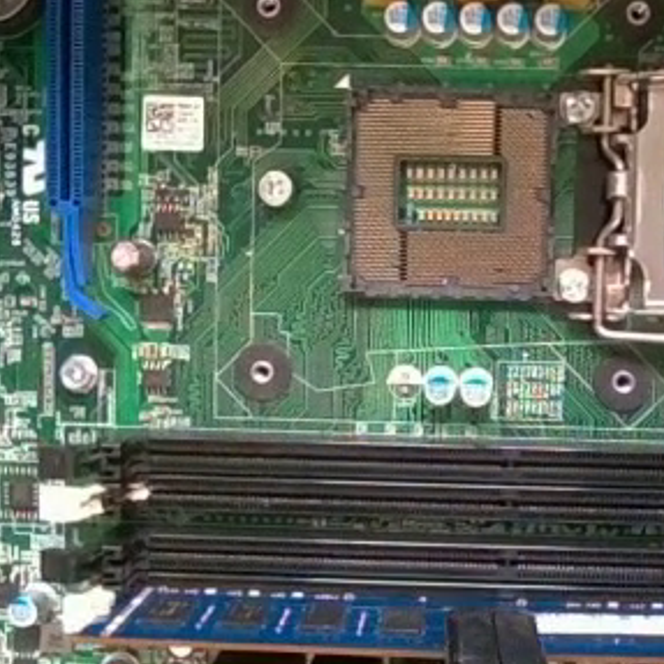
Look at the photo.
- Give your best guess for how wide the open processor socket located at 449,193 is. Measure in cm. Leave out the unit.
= 4
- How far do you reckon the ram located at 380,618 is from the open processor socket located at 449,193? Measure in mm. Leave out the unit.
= 86
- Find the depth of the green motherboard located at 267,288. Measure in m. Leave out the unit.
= 0.19
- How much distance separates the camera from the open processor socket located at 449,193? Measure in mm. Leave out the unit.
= 187
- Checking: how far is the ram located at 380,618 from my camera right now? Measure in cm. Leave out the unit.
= 18
